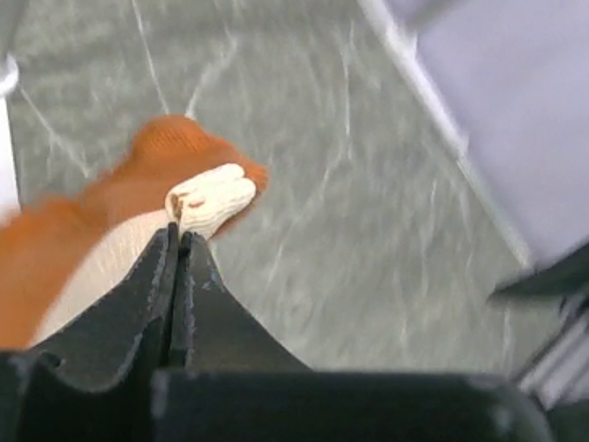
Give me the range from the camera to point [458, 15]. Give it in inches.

About 35.3 in

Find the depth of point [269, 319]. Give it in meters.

About 0.643 m

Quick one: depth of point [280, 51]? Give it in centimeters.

About 79.4 cm

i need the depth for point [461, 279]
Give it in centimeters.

About 82.1 cm

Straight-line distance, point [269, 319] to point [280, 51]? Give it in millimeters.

About 347 mm

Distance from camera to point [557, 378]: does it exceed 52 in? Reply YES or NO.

NO

